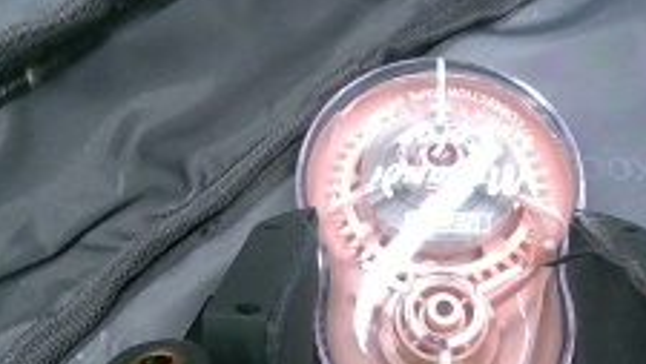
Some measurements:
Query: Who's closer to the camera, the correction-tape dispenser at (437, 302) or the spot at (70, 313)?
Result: The correction-tape dispenser at (437, 302)
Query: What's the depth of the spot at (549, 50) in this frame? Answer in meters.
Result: 0.141 m
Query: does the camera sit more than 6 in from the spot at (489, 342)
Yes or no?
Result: No
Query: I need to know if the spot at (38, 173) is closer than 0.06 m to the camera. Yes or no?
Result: No
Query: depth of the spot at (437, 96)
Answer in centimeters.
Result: 11.0 cm
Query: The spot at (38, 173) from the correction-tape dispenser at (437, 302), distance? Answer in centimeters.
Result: 7.3 cm
